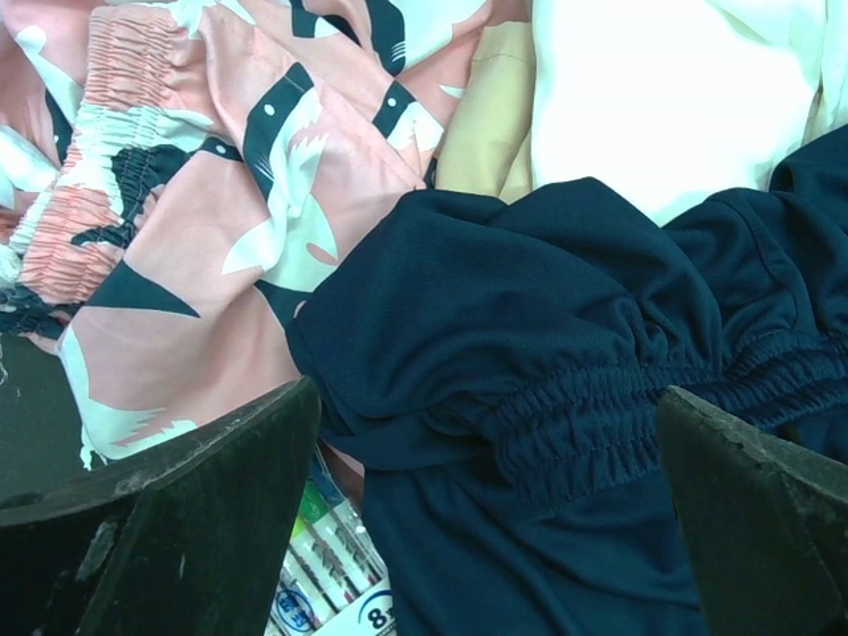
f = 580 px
Q1. fingertips to the pink patterned garment at pixel (187, 139), forward component along the gripper's pointing direction only? (in inches) A rough figure will do. Say it as you would aloud.
A1. five inches

Q2. Where is the pink patterned garment at pixel (187, 139) left-right relative to the gripper fingers, and how far? (in inches) A rough figure will do. Say it as you would aloud.
A2. left: five inches

Q3. How much reach is still needed along the approach axis to get level with the white cloth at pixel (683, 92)? (in inches) A rough figure will do. Say it as you would aloud.
A3. eight inches

Q4. Where is the white cloth left-right relative to the gripper fingers, and how far? (in inches) A rough figure will do. Say it as you would aloud.
A4. right: four inches

